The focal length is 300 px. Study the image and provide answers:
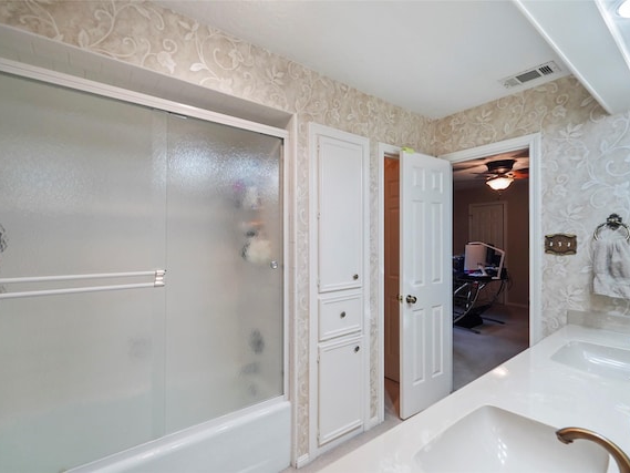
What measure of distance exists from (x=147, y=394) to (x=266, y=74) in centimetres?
185

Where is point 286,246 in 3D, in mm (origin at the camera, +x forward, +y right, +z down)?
(1825, -182, 62)

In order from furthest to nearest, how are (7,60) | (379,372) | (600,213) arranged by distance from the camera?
(379,372) → (600,213) → (7,60)

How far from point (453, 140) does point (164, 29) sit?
227 cm

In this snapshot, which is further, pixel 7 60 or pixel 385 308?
pixel 385 308

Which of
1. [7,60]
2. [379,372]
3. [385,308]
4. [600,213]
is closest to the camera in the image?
[7,60]

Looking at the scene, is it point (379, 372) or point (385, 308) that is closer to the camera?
point (379, 372)

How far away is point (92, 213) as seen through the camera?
4.47ft

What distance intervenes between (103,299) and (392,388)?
2518mm

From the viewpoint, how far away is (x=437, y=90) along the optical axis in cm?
216

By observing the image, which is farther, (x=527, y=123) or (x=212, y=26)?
(x=527, y=123)

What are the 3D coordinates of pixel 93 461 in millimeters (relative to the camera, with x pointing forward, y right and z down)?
(1304, -1006, 1019)

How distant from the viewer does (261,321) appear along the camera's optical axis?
184cm

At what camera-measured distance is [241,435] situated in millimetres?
1617

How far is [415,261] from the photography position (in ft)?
7.67

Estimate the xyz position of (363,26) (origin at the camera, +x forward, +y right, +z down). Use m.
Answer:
(1.48, 0.24, -1.05)

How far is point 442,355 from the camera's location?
257 centimetres

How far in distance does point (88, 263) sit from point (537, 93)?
291 centimetres

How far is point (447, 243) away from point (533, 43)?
1.46 metres

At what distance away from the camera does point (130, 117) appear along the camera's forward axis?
56.2 inches

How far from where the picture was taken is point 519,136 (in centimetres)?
217

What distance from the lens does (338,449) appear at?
195cm

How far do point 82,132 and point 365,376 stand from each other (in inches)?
87.1
